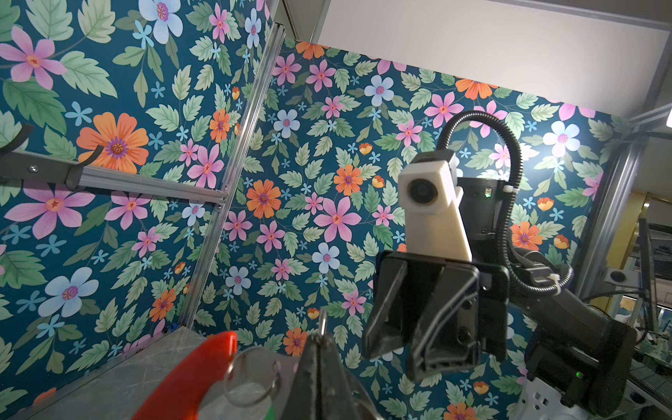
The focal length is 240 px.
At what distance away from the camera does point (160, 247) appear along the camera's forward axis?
57.4 cm

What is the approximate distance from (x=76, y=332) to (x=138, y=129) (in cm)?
39.3

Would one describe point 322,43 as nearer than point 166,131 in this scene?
No

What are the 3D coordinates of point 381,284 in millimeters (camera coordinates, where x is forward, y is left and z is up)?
(186, -35, -55)

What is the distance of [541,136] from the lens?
0.691 meters

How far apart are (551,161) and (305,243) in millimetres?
725

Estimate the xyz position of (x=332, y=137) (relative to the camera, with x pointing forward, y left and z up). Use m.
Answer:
(0.741, 0.014, 0.211)

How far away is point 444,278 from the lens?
0.174 m

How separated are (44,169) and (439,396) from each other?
0.967 meters

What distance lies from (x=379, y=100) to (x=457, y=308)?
0.686 meters

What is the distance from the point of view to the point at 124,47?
1.199 feet

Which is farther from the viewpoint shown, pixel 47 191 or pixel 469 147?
pixel 469 147

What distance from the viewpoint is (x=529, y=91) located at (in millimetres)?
733

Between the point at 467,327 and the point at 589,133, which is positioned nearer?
the point at 467,327

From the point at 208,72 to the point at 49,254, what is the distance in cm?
45.4

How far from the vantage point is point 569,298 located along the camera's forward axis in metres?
0.296

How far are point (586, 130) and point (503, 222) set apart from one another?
708 mm

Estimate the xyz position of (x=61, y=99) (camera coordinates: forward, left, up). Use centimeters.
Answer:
(31.1, 39.1, 14.8)

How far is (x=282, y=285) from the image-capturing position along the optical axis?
0.742m

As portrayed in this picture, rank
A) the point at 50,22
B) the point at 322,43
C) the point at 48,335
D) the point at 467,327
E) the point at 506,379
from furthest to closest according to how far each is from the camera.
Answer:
1. the point at 322,43
2. the point at 506,379
3. the point at 48,335
4. the point at 50,22
5. the point at 467,327

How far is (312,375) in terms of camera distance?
0.233ft

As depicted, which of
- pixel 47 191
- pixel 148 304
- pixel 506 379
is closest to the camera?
pixel 47 191

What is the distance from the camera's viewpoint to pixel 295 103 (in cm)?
76.1
